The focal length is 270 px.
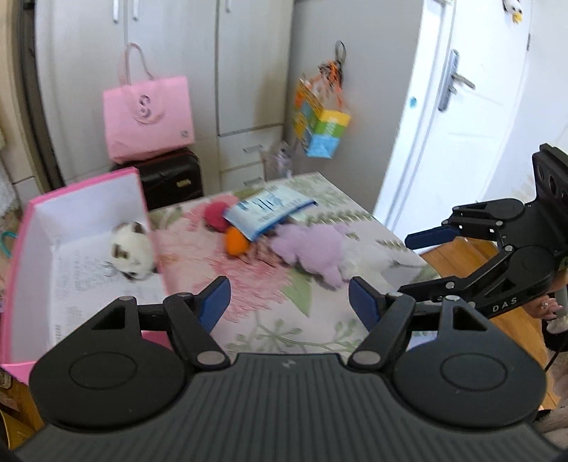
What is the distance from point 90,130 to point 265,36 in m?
0.794

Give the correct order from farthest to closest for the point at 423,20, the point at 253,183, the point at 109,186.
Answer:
the point at 253,183
the point at 423,20
the point at 109,186

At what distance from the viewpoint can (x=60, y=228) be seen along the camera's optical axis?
1.065ft

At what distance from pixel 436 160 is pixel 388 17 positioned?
54.0cm

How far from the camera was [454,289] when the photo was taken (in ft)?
0.520

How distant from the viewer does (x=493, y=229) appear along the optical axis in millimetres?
185

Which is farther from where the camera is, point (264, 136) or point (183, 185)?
point (264, 136)

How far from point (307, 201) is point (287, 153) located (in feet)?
2.975

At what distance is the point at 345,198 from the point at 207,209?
286 millimetres

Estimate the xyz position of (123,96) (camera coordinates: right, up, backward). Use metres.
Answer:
(-0.555, 0.417, -0.703)

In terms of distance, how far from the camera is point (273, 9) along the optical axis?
0.853m

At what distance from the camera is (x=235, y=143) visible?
3.846 feet

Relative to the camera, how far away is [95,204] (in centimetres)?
34.6

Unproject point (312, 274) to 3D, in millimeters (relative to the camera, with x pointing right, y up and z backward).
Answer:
(39, -80, -380)

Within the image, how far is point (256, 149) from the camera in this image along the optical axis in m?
1.260

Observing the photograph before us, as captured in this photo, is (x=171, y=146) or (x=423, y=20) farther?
(x=171, y=146)

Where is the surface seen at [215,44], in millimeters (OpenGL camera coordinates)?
(-274, 674, -837)

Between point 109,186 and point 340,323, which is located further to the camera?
point 109,186

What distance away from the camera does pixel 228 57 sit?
90.1 centimetres

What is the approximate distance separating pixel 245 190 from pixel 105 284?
0.323 m

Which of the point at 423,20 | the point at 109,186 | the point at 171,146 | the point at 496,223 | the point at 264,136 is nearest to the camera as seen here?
the point at 496,223

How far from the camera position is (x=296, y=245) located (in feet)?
1.189

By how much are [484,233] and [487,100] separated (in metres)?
1.021
